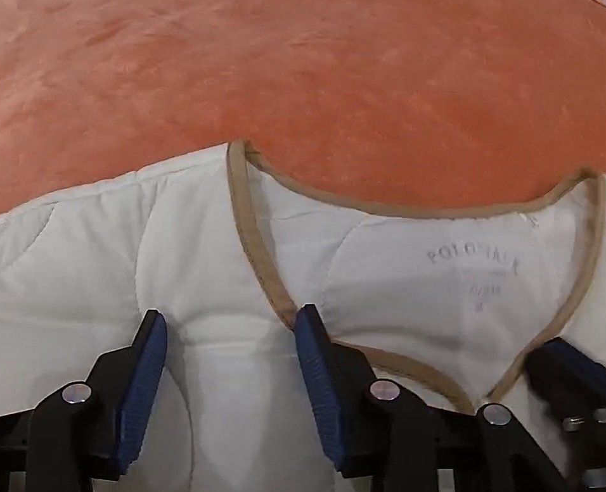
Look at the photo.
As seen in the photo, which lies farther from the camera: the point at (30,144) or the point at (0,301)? the point at (30,144)
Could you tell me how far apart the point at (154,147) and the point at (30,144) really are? about 7.1 centimeters
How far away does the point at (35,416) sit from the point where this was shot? about 5.8 centimeters
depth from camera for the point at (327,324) about 12.3 centimeters
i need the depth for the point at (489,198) about 16.8 centimeters
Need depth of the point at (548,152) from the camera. about 19.6 centimeters
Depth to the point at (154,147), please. about 16.3 centimeters
